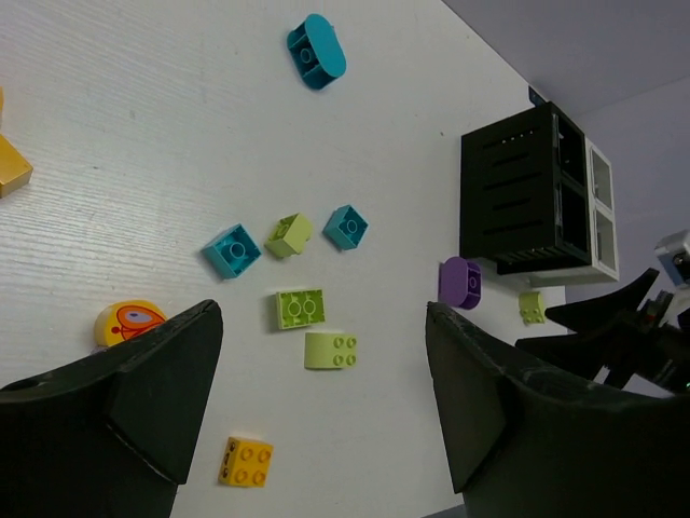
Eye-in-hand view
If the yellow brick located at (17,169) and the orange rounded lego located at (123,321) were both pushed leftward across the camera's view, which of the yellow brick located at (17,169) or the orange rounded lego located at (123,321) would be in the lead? The yellow brick
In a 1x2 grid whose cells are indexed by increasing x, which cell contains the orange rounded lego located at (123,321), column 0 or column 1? Column 0
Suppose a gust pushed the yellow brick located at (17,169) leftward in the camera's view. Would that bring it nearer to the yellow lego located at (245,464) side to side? No
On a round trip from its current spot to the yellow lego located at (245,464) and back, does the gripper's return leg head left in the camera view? No
